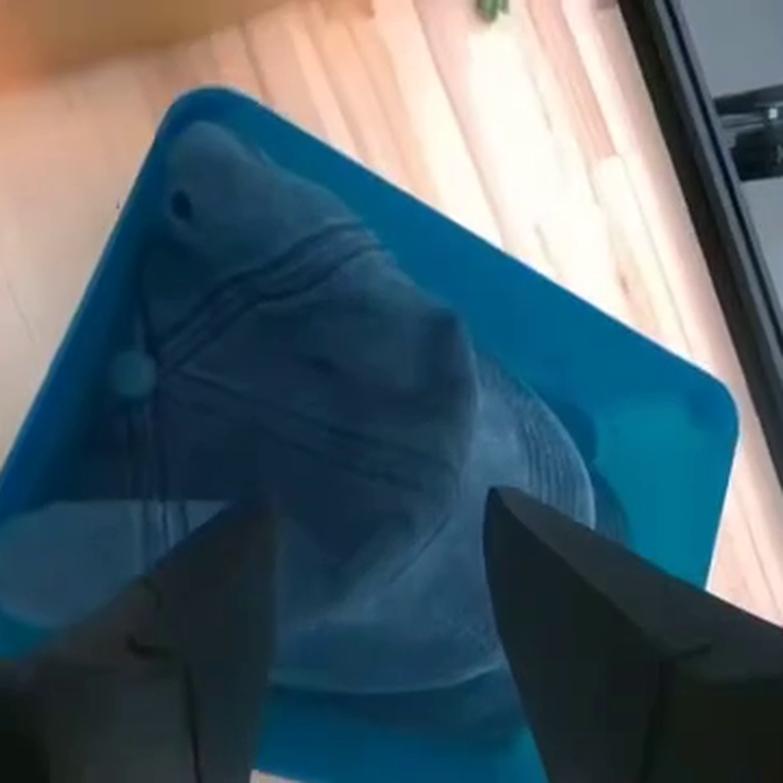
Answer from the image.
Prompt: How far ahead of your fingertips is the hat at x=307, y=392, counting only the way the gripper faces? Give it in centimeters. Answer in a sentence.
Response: For the fingertips to be even with the hat at x=307, y=392, the arm must advance 11.7 cm.

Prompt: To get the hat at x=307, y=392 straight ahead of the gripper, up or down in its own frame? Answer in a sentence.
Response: For pointing at the hat at x=307, y=392, the required vertical shift in gripper coordinates is down.

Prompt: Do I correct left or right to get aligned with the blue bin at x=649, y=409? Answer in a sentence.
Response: Relative to the gripper, the blue bin at x=649, y=409 is on the right.

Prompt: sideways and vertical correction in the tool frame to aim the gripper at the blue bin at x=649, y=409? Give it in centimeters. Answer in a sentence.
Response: To line the gripper up with the blue bin at x=649, y=409 in its own frame, it should move 13.0 cm right and 5.8 cm down.

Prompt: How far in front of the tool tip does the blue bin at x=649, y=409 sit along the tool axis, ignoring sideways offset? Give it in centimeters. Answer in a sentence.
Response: In the pointing direction, the distance still to close between the jaws and the blue bin at x=649, y=409 is 18.9 cm.

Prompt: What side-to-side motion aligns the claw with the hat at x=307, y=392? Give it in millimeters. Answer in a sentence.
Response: Centering the tool tip on the hat at x=307, y=392 calls for a sideways translation of 16 mm left.

